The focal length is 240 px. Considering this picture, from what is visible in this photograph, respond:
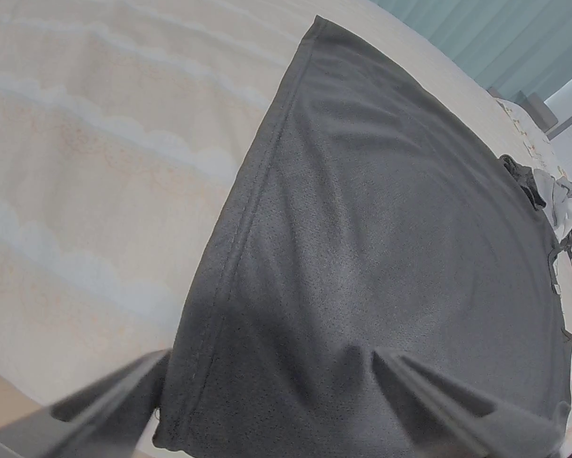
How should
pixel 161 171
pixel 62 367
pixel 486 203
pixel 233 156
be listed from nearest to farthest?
pixel 62 367 → pixel 161 171 → pixel 233 156 → pixel 486 203

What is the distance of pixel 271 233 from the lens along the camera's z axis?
0.400ft

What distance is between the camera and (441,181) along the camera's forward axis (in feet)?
0.730

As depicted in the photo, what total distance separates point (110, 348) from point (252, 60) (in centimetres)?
22.7

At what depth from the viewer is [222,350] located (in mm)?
91

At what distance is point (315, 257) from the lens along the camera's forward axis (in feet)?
0.414

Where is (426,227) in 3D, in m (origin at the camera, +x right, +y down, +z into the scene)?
(0.112, -0.001, 0.181)

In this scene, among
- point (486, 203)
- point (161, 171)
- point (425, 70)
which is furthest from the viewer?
point (425, 70)

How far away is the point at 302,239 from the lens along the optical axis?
127 millimetres

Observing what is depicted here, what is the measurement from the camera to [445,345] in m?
0.141

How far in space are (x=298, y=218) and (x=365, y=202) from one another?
56 mm

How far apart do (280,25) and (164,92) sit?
0.207 meters

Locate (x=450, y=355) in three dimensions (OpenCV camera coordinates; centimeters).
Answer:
(11.4, 8.6, 14.0)

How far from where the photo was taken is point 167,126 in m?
0.125

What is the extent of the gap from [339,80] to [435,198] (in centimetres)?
14.5

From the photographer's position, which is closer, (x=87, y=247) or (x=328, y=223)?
(x=87, y=247)

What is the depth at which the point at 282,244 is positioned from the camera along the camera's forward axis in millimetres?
122

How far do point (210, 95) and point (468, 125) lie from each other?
0.499 meters

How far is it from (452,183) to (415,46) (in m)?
0.657

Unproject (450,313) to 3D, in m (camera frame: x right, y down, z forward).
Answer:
(0.120, 0.060, 0.155)

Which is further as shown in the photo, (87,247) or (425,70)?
(425,70)

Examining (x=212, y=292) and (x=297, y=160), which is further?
(x=297, y=160)

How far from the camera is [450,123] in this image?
12.28 inches
